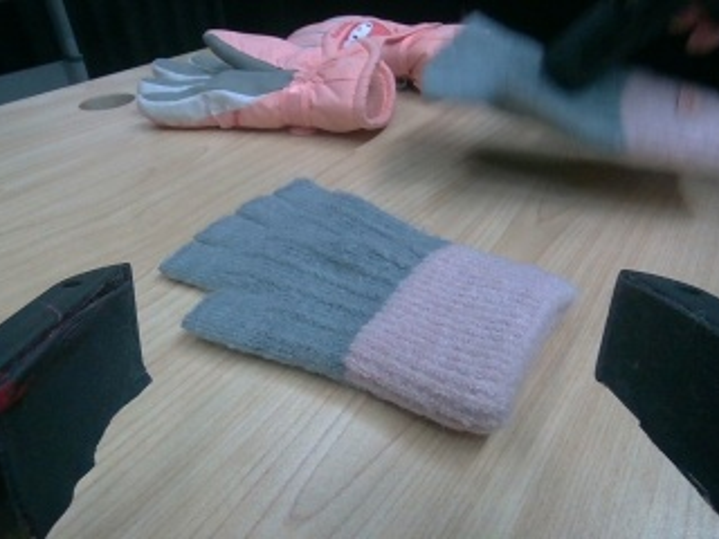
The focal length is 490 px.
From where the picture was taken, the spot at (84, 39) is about 1.401 m away.
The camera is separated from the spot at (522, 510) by 0.133 m.
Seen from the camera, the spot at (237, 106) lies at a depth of 0.340 m.
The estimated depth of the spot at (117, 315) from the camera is 0.082 m.
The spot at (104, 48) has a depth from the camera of 1.415 m.
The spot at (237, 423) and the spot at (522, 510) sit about 0.086 m from each other.
